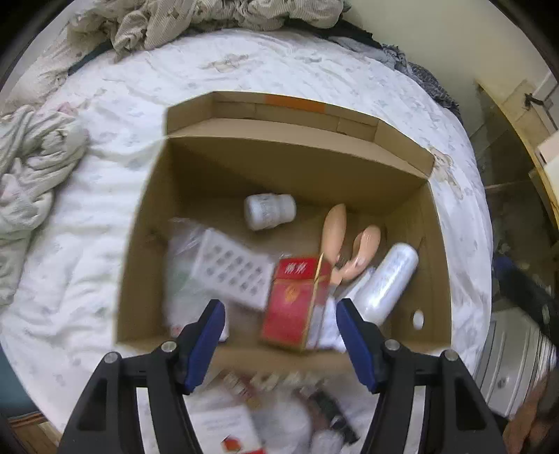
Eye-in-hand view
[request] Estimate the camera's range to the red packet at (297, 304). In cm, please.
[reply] 19 centimeters
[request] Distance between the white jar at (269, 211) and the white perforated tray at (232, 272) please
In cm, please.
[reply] 8 centimeters
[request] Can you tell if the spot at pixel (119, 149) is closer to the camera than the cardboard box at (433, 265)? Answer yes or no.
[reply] no
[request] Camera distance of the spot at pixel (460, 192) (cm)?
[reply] 32 centimeters
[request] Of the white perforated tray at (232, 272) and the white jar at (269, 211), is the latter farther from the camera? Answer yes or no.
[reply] yes
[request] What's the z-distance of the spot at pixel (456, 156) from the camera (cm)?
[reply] 37 centimeters
